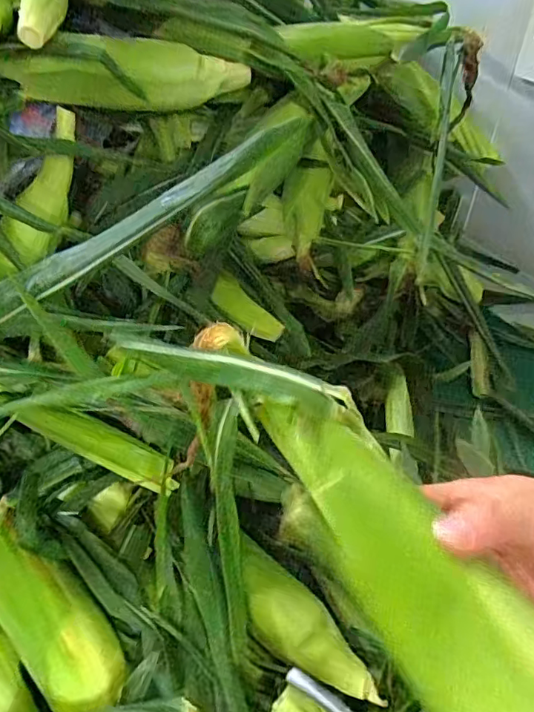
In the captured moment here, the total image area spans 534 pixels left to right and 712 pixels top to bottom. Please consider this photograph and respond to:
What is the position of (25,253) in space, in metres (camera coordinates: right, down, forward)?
(-0.217, -0.093, 0.453)

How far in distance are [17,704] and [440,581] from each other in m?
0.34

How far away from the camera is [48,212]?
448mm

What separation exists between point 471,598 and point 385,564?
1.45 inches

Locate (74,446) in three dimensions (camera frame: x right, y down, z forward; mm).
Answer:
(-157, 71, 431)

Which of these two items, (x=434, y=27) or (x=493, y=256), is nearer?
(x=434, y=27)

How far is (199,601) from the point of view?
0.43 meters

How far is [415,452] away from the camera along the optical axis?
1.605 feet

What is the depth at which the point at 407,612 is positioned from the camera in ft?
0.80

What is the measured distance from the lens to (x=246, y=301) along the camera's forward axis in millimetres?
496

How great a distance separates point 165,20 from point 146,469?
44.2cm

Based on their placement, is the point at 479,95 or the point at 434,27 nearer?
the point at 434,27

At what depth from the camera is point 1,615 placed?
0.41m

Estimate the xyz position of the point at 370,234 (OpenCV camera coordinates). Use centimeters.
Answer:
(11.2, -13.3, 55.4)

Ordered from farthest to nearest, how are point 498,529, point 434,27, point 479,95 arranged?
point 479,95
point 434,27
point 498,529

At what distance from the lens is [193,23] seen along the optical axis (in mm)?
497

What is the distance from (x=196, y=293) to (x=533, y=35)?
44.9cm

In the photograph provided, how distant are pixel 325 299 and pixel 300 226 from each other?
9.1 centimetres

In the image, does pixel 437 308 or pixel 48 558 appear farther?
pixel 437 308

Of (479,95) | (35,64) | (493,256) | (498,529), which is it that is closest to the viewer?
(498,529)

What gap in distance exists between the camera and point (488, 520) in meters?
0.26

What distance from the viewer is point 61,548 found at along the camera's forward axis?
0.44 m

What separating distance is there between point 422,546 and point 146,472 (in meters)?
0.25
